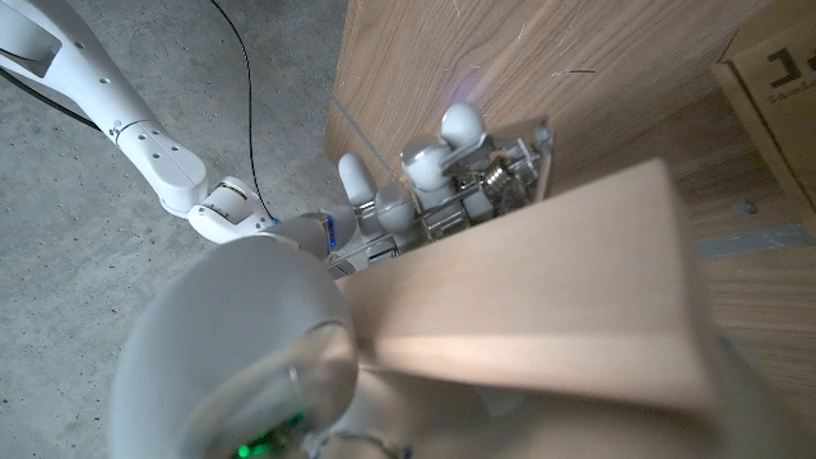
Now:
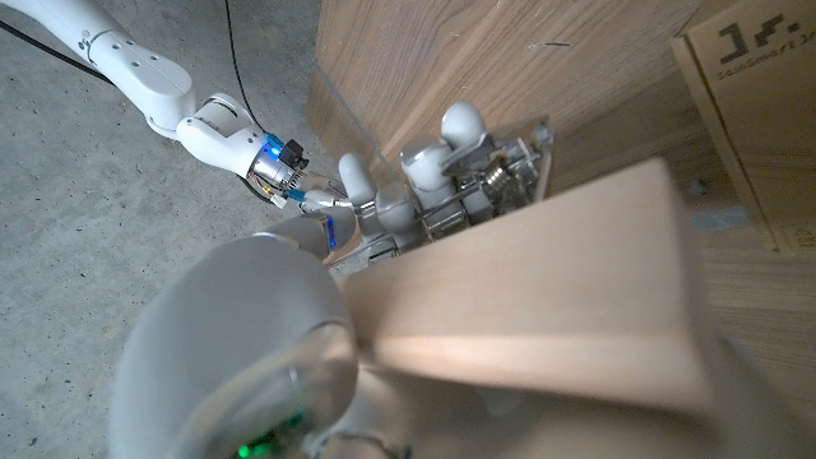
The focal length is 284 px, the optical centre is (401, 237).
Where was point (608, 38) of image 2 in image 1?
[636, 64]
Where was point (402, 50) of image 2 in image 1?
[421, 83]
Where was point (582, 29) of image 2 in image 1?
[607, 57]
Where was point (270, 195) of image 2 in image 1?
hidden
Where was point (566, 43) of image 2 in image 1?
[592, 70]
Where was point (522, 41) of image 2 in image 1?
[544, 70]
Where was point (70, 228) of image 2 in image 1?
[104, 266]
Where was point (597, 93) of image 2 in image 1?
[626, 116]
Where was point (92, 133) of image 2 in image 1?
[126, 174]
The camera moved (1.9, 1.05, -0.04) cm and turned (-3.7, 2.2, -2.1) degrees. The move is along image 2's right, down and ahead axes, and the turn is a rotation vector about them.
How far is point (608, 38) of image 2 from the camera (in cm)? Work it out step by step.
In image 1: (636, 64)
Lens distortion: small, but non-square pixels can throw off triangulation
Depth by eye ≈ 22.8 cm
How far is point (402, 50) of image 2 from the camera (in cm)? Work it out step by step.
In image 1: (421, 83)
Lens distortion: small, but non-square pixels can throw off triangulation
Depth by eye ≈ 38.6 cm
